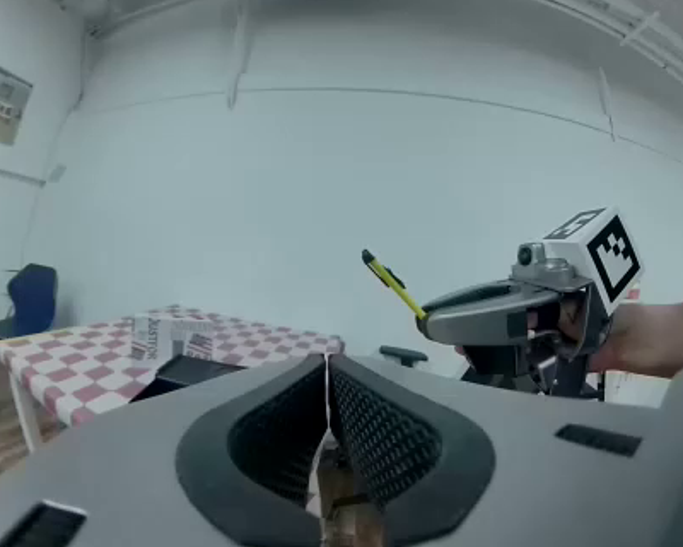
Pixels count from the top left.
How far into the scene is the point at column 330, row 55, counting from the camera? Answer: 123.9 cm.
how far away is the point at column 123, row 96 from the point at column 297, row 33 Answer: 154.4 cm.
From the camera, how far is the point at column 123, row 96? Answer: 137.4 cm.
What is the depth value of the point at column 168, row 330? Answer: 71.3 cm.
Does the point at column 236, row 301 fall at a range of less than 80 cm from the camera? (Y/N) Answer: N.
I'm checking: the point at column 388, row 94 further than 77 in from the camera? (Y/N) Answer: N.
